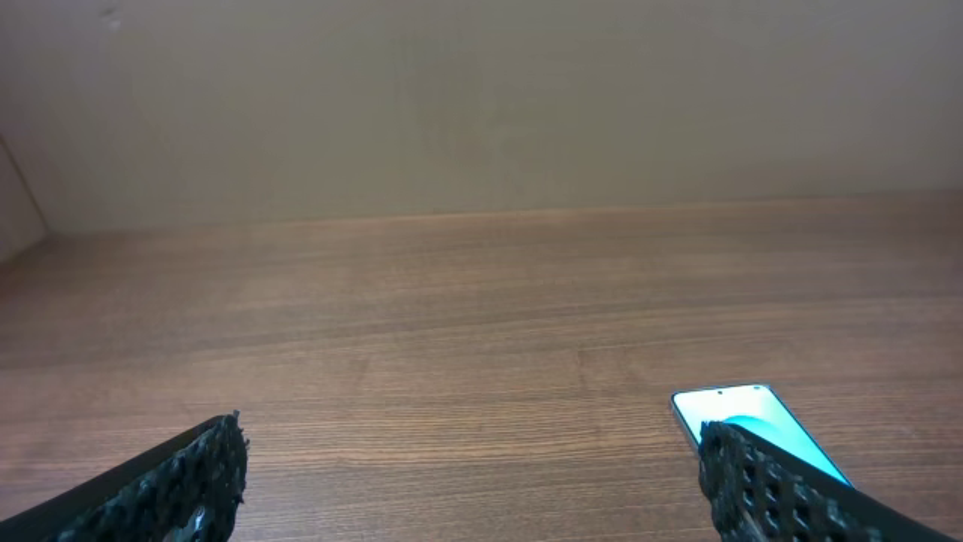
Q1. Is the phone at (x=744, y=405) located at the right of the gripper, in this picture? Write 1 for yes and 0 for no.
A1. 1

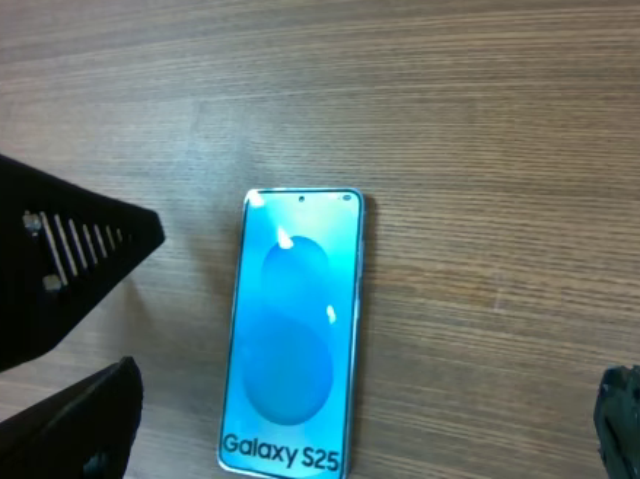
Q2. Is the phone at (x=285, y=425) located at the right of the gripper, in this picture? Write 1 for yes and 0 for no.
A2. 0

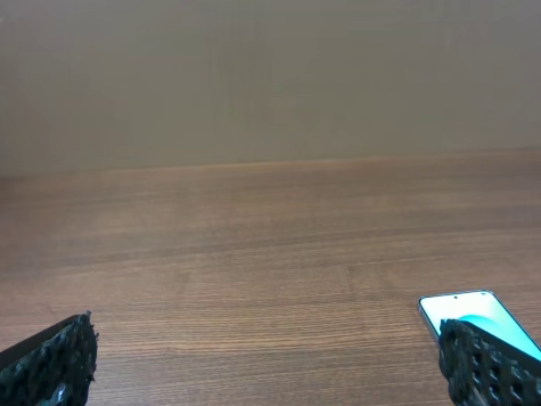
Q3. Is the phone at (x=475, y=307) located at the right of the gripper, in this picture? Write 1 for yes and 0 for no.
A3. 1

